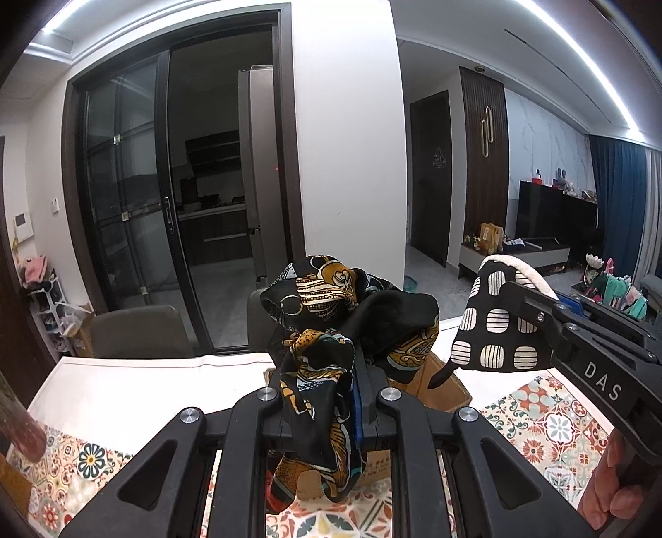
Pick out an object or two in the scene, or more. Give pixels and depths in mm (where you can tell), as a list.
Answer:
- tiled worktop [559,426]
- bunched black-and-gold patterned scarf [352,315]: 112 mm
- open cardboard box [443,389]

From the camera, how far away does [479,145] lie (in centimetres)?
195.0

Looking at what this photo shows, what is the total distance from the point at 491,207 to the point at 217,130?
3.40 meters

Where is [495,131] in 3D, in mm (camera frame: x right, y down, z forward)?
(1736, -1561, 1879)

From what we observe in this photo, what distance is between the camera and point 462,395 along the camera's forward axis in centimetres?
26.0

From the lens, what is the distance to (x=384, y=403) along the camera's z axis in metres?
0.07

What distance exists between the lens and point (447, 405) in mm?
293

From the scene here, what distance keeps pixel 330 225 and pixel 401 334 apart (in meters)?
1.25

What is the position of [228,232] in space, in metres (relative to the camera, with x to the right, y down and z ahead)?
(-1.277, -0.631, 3.056)

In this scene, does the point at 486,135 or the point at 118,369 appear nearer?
the point at 118,369

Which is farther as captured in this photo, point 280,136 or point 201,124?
point 201,124

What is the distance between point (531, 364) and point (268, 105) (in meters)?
1.54

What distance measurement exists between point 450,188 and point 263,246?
214.6 cm

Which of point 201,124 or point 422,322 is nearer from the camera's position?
point 422,322

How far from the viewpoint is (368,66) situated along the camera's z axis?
38.53 inches

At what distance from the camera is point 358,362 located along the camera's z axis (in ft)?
0.31

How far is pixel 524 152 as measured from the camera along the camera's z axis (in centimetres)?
202.8

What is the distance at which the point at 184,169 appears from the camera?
9.355 ft
